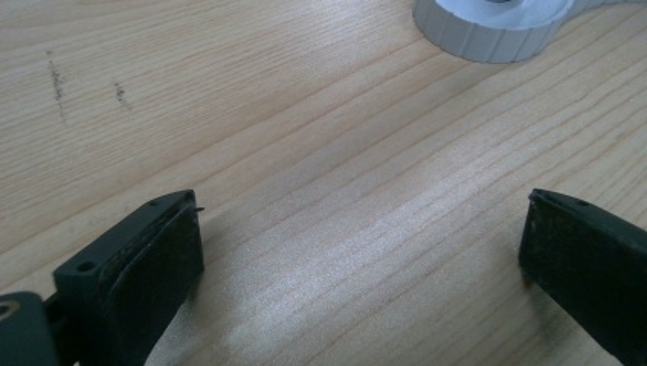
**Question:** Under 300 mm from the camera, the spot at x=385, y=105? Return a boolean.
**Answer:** true

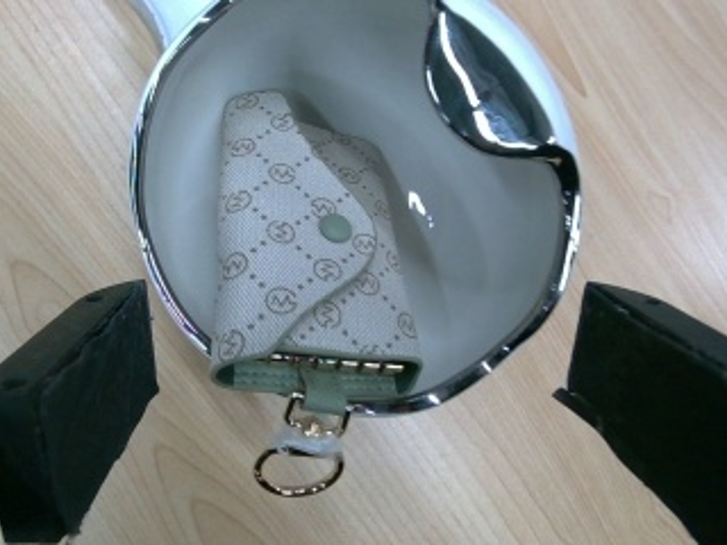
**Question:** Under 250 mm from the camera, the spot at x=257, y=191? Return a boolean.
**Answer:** true

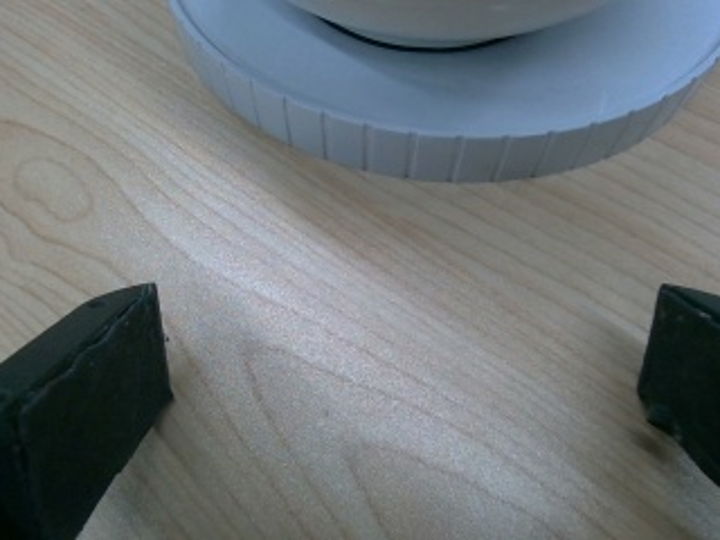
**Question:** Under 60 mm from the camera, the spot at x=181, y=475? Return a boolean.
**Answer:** false

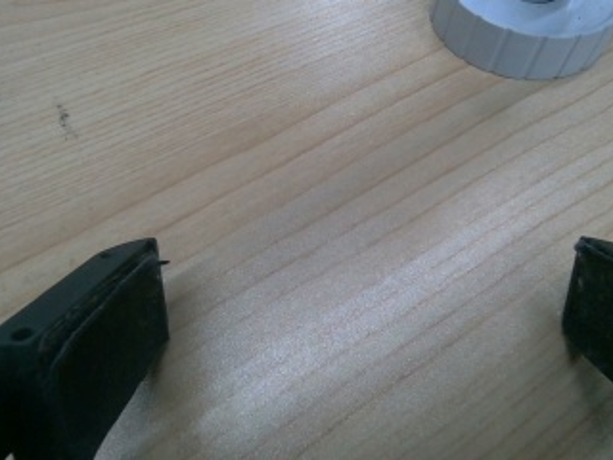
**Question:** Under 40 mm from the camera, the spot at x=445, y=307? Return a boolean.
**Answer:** false

